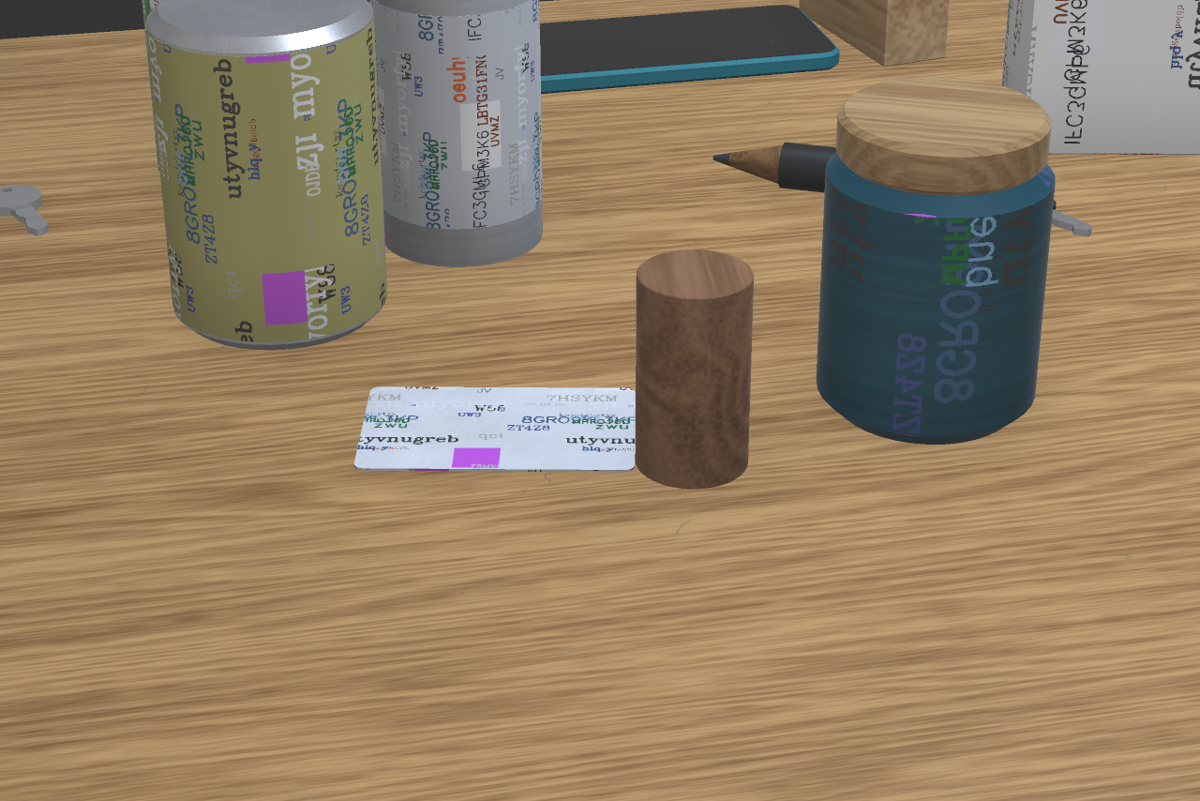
The distance from the camera to pixel 525,186 is 84.7 centimeters.
Going straight from the cylinder @ 693,368 to the phone @ 681,48 covers 37.5 centimeters.
The z-distance from the camera to the phone @ 681,48 is 103.3 centimeters.
A straight line from the jar @ 935,259 to the card @ 498,430 would be 14.7 centimeters long.
In the comparison between pixel 548,45 and the jar @ 935,259, the closer to the camera is the jar @ 935,259.
